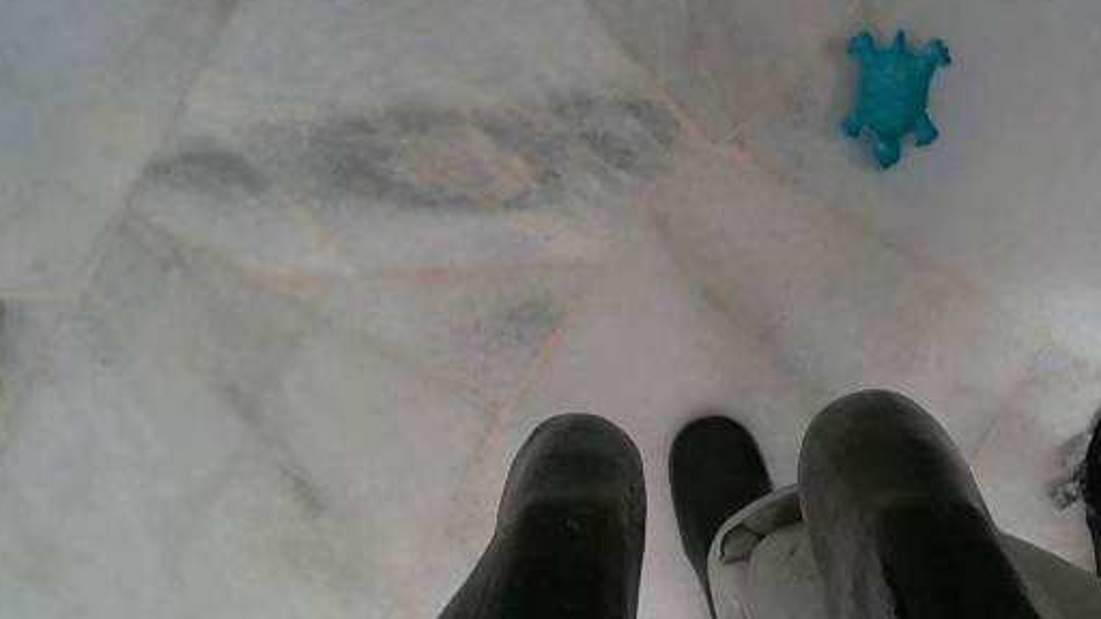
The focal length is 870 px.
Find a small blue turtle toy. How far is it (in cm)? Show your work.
Location: (893, 91)
Edge pixels: (892, 164), (900, 34)
Span in pixels = √((900 − 892)² + (164 − 34)²) = 130 px
Real span ≈ 8.6 cm
Depth = focal length × real span / span in pixels = 870 × 8.6 / 130 = 57.6 cm
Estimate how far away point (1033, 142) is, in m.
0.604
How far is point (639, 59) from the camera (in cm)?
60.2
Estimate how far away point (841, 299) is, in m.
0.611
